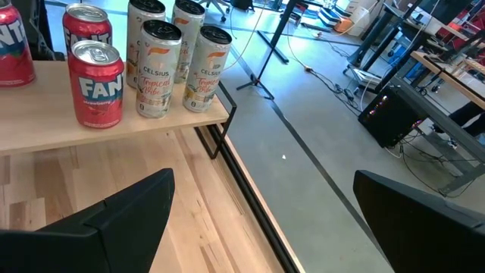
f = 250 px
how far to strafe and how far to raise or lower to aim at the red can at (86, 23)
Answer:
left 248 millimeters, then up 86 millimeters
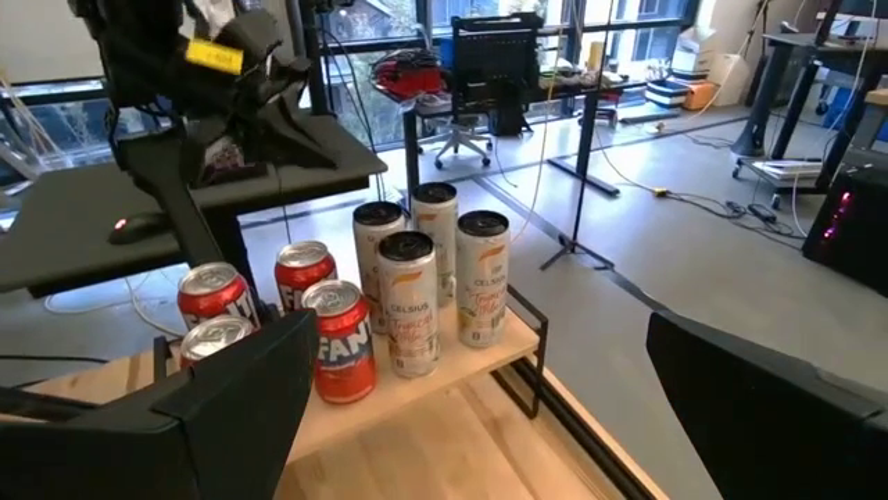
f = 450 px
how far to strafe and how far to raise or lower to aim at the red can at (347, 363)
Answer:
left 111 millimeters, then down 194 millimeters
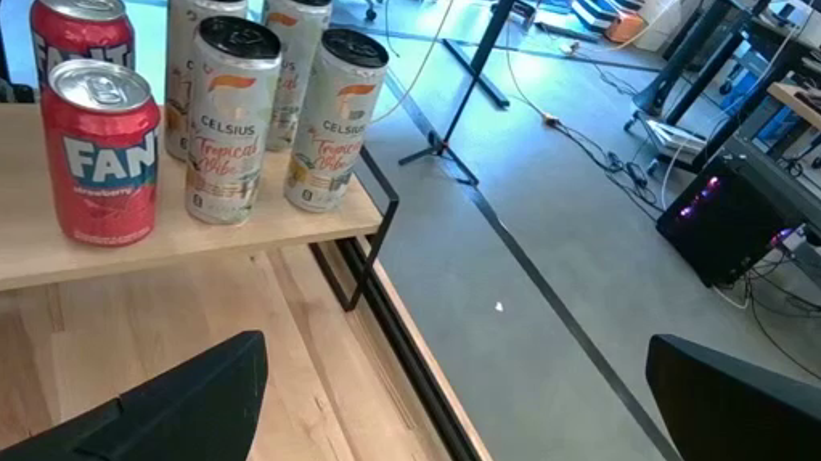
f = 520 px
how far to strafe and how far to raise or lower to aim at the red can at (81, 24)
Answer:
left 248 millimeters, then up 86 millimeters
